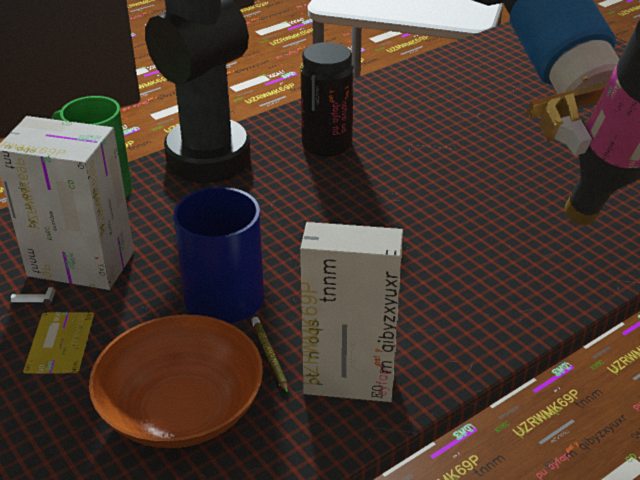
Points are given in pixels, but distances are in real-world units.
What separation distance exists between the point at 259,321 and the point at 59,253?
8.93 inches

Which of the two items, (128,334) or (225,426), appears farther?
(128,334)

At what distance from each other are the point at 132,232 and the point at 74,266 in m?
0.106

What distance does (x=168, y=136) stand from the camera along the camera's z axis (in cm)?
117.2

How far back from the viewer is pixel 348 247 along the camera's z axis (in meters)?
0.767

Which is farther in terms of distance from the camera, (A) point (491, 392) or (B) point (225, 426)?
(A) point (491, 392)

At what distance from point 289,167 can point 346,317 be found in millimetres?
409

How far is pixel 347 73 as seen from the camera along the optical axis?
3.715ft

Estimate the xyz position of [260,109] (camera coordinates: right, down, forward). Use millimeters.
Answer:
(-174, -381, 2705)

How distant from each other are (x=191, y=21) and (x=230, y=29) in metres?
0.049

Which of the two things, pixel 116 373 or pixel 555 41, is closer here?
pixel 555 41

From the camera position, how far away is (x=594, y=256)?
3.396ft

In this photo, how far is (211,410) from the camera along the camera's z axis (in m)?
0.856

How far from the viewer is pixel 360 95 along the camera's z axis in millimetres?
1322

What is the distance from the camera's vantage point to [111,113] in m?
1.104

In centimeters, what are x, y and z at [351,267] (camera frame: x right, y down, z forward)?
(2.6, 2.3, 77.1)

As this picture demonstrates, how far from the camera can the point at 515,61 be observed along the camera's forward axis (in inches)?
55.15
